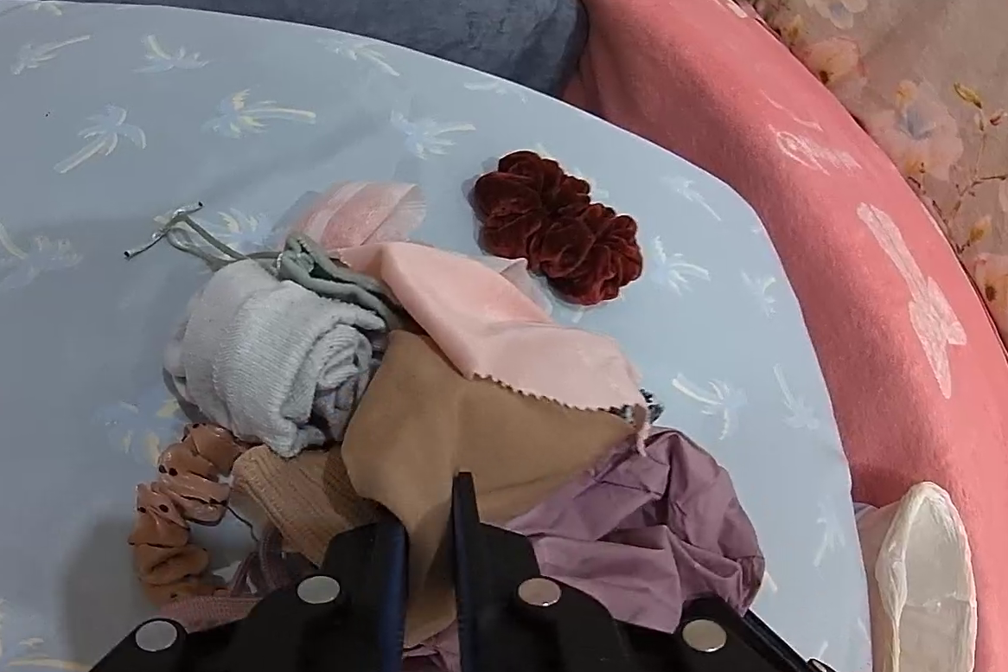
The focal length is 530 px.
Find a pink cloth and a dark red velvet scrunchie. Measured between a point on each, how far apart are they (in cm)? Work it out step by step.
Pink cloth: at (494, 316), depth ≈ 14.8 cm
Dark red velvet scrunchie: at (558, 229), depth ≈ 23.7 cm
Gap across the image ≈ 6.2 cm
Depth gap = 23.7 - 14.8 = 8.9 cm
Distance = sqrt(gap across the image^2 + depth gap^2) = sqrt(6.2^2 + 8.9^2) = 10.8 cm
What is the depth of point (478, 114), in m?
0.298
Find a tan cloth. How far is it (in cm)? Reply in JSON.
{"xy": [494, 428], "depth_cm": 13.0}
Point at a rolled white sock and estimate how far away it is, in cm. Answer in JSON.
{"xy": [286, 350], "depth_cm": 12.7}
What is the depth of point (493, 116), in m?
0.302
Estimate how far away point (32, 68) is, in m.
0.212
